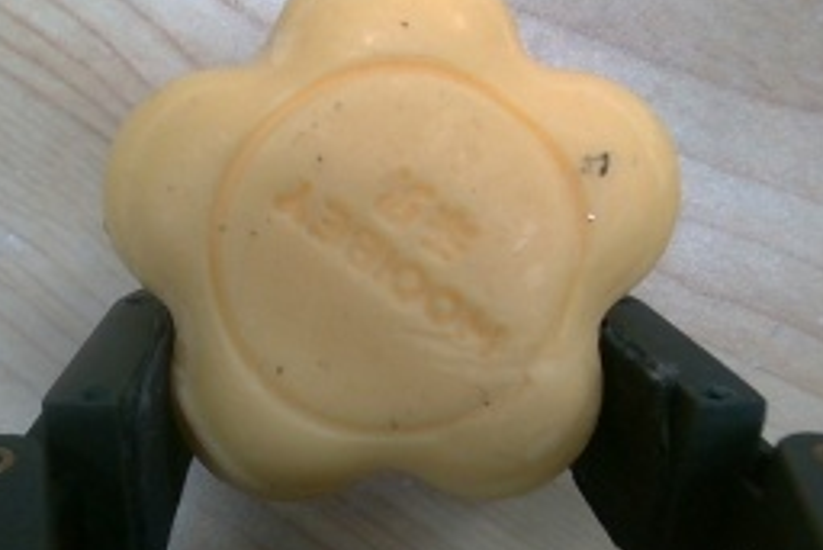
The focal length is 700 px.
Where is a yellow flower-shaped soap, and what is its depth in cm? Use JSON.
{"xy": [393, 194], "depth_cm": 6.5}
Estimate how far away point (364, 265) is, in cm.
6.7
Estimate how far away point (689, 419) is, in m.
0.07
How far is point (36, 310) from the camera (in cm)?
11.1
